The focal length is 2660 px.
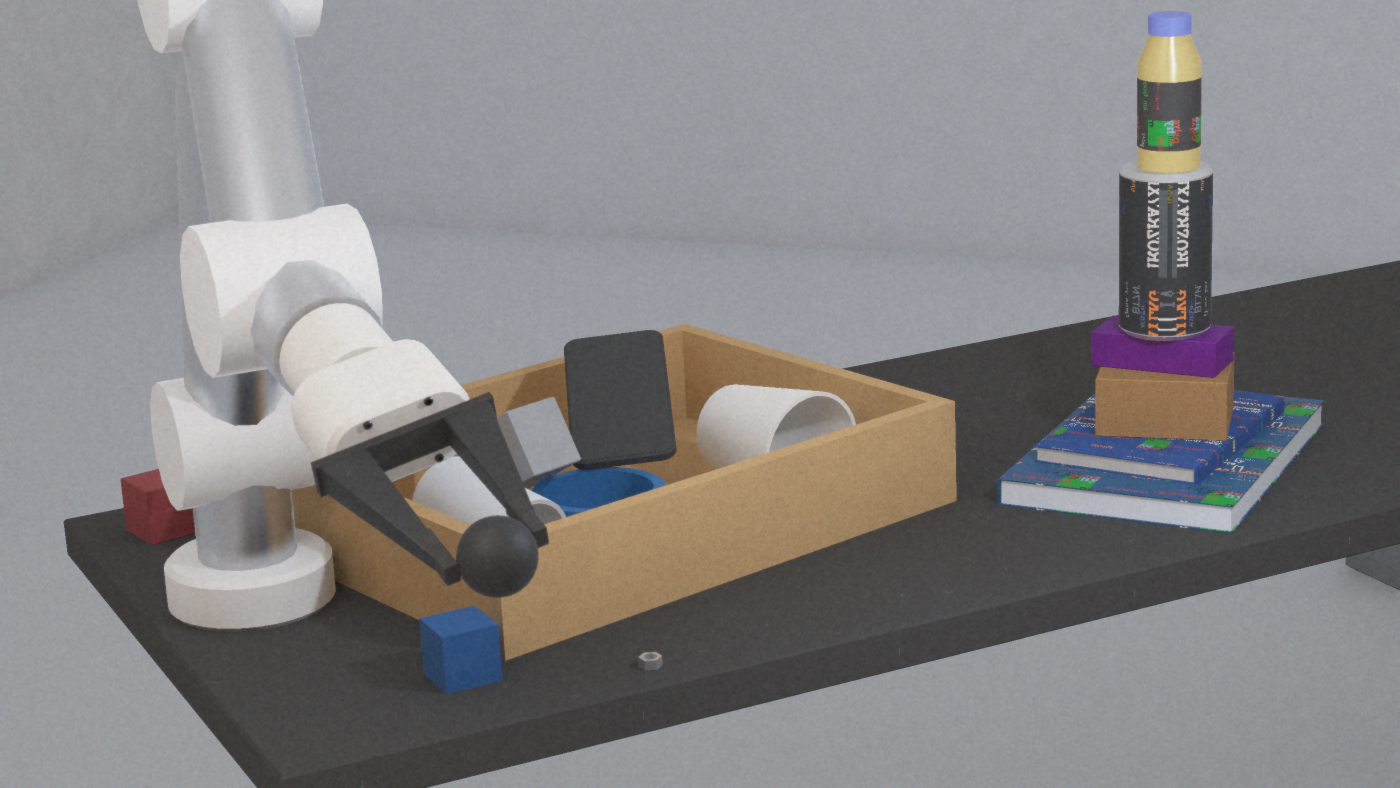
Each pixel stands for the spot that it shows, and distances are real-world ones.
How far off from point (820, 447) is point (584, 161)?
386.2 cm

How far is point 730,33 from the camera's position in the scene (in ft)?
17.77

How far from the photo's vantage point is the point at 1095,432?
6.340ft

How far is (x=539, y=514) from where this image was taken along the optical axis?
177.2 cm

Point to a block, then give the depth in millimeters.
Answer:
(460, 649), 1620 millimeters

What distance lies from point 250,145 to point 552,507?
0.37 m

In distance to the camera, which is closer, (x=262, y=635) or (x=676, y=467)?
(x=262, y=635)

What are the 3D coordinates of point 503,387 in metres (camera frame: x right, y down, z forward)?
(-0.147, -0.005, 1.988)

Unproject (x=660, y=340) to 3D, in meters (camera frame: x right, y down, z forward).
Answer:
(-0.029, -0.039, 1.958)

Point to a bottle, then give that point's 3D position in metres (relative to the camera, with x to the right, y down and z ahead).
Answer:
[1169,96], at (0.328, -0.208, 1.862)

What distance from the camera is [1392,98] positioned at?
497.2 cm

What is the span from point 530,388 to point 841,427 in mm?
250

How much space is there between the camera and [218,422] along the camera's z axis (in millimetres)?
1703

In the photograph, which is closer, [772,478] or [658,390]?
[772,478]

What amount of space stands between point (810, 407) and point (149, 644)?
19.46 inches

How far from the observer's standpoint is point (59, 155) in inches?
218.11

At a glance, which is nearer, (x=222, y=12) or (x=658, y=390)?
(x=222, y=12)

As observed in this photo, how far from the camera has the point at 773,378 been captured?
201.8cm

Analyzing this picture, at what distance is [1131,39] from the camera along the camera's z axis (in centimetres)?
511.9
